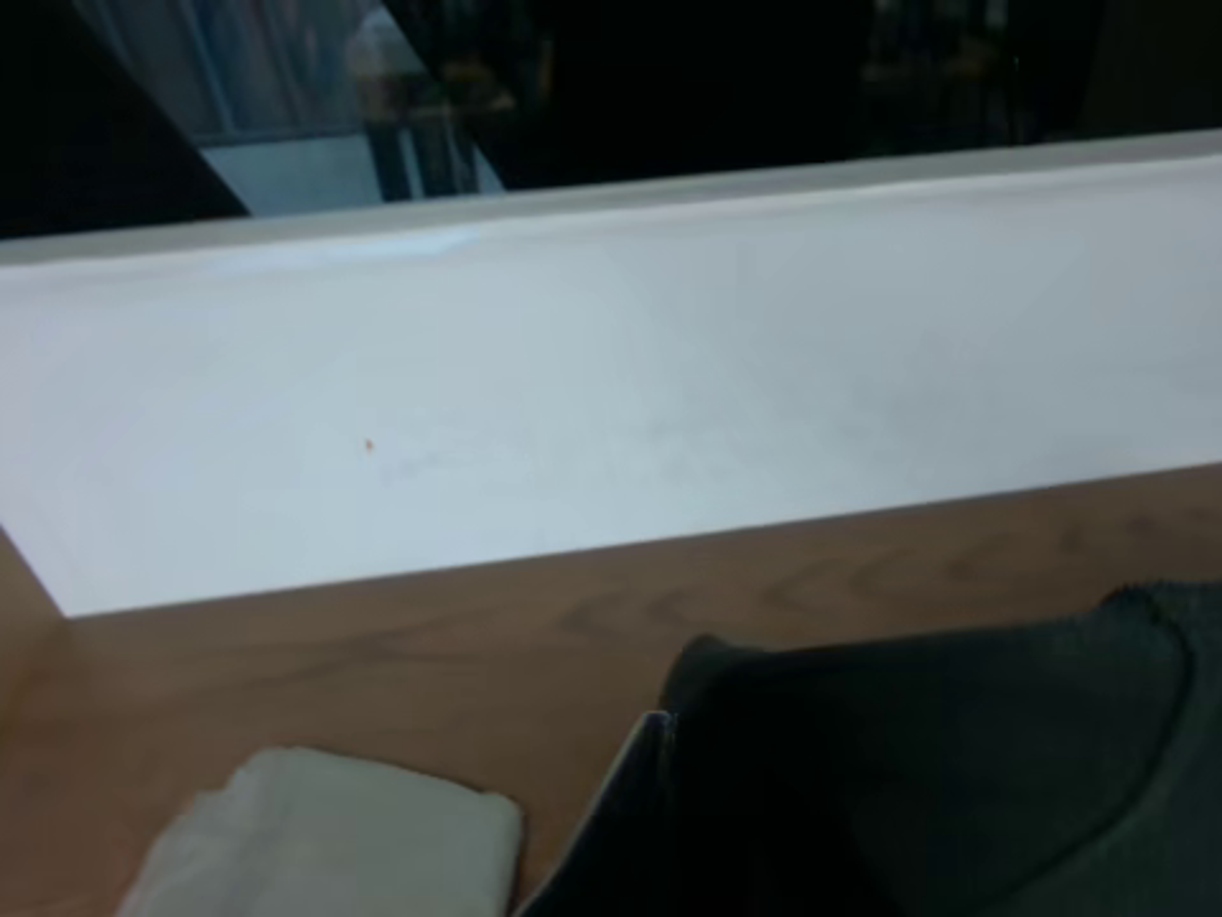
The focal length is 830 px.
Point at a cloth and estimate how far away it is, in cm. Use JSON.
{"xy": [334, 836], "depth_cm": 57.8}
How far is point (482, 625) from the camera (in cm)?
81.9
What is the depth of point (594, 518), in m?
0.876
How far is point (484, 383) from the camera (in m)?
0.764
